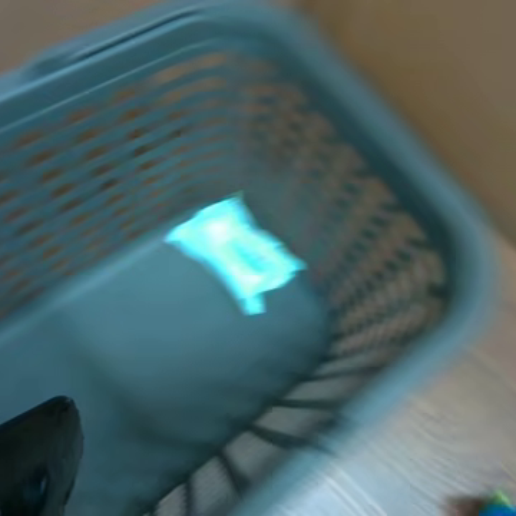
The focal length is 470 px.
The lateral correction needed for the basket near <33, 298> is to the left.
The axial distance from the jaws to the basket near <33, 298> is 31cm.
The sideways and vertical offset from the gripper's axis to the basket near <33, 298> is 28cm to the left and 16cm down.
